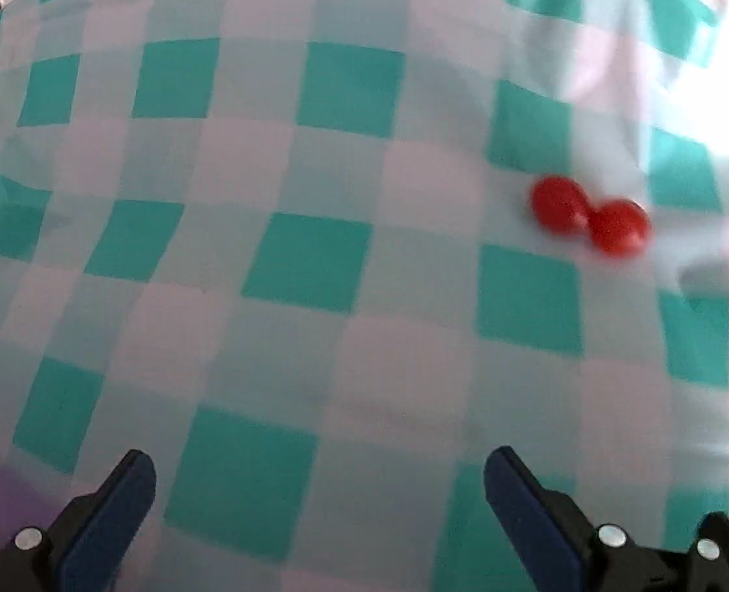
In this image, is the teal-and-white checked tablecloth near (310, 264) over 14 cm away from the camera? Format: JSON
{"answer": true}
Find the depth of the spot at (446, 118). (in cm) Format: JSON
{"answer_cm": 21.8}
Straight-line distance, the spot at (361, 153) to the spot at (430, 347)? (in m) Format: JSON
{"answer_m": 0.118}
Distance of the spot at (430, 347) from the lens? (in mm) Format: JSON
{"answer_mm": 175}
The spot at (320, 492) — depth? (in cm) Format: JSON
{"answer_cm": 14.4}
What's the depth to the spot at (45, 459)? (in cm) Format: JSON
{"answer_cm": 14.5}
